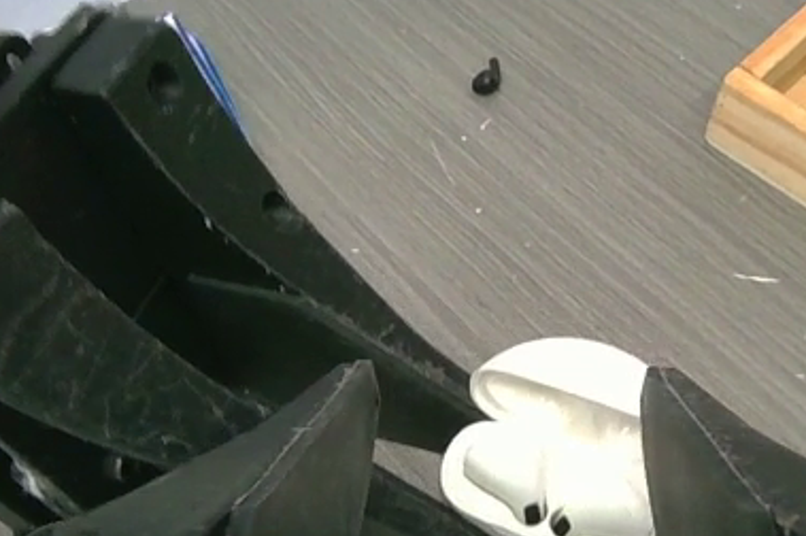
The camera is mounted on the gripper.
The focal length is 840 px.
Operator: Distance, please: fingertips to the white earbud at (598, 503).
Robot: I estimate 0.032 m.
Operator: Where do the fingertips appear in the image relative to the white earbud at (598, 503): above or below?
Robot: In the image, the fingertips are above the white earbud at (598, 503).
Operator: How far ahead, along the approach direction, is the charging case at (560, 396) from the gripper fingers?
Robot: About 0.007 m, forward only.
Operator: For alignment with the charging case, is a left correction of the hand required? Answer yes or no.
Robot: No.
